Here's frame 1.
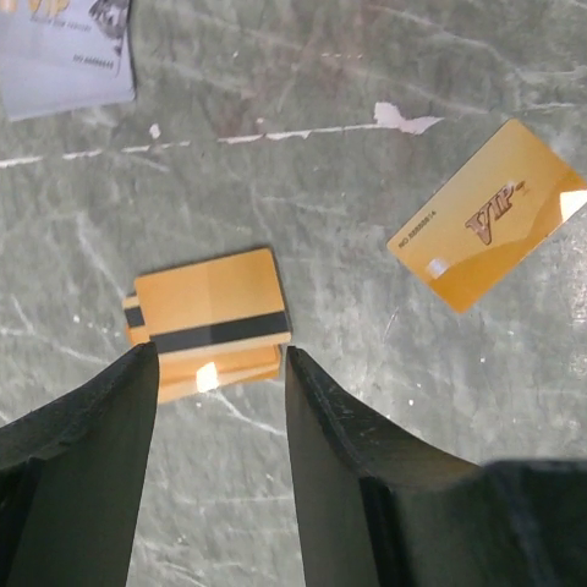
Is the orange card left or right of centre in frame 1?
right

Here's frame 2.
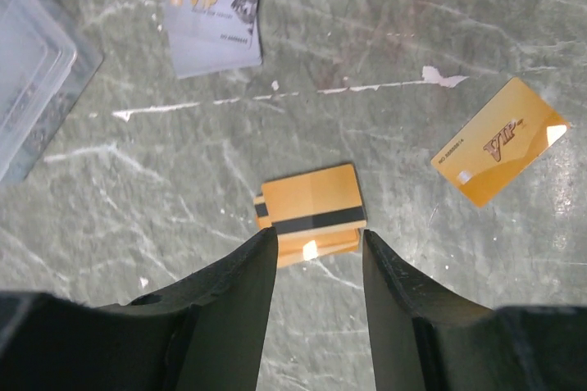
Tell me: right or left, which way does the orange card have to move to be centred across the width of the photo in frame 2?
left

